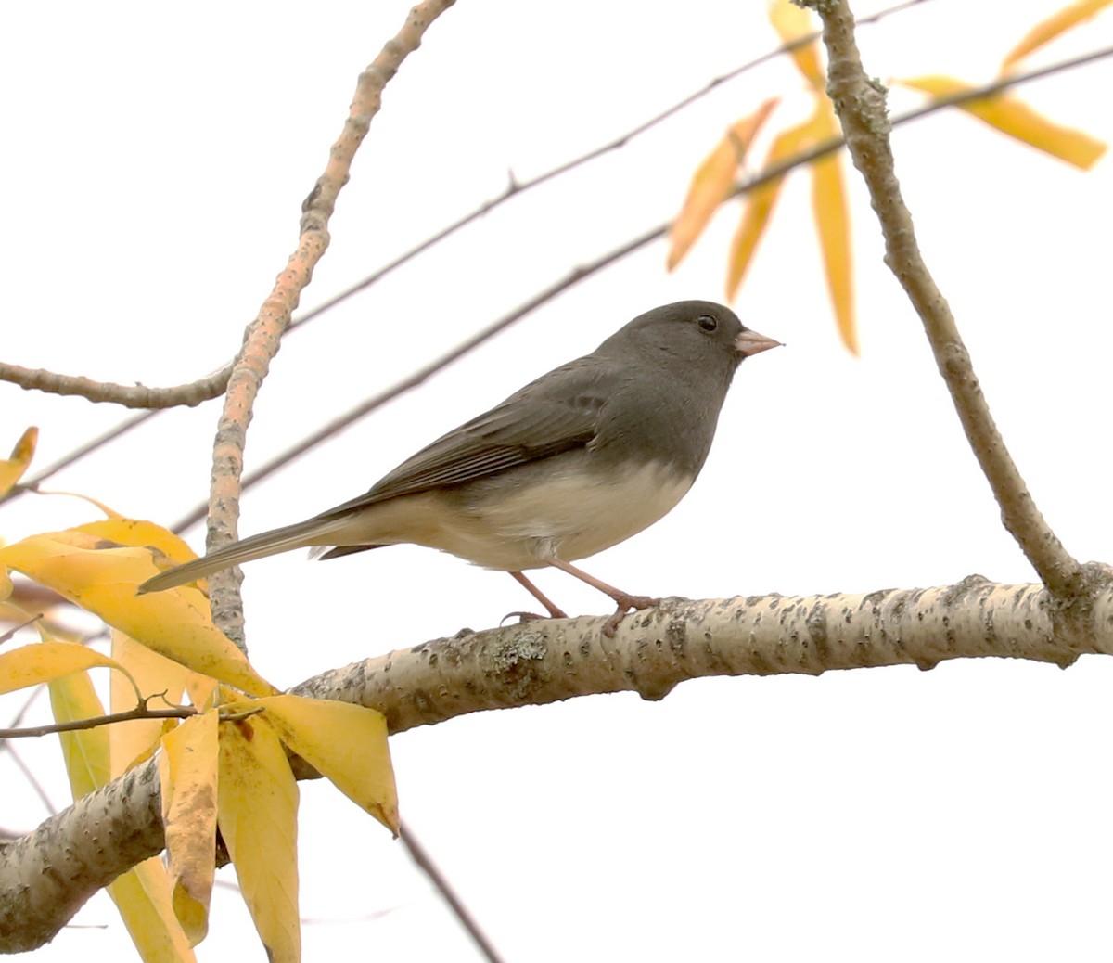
Do you know how wide the bird is (mm)?
64 millimeters
Looking at this picture, how long is the yellow leaf at [94, 775] (mm)?
61 millimeters
Figure out whether the bird or the blurred leaf at [834, 238] is nearer the camera.
the blurred leaf
In the real world, how wide is the yellow leaf at [94, 775] (mm)?
18 millimeters
Checking: how far is the yellow leaf at [94, 775] from my camera right now (mm)?
385 millimeters
From end to end, how long is the bird (mm)?
171 millimeters
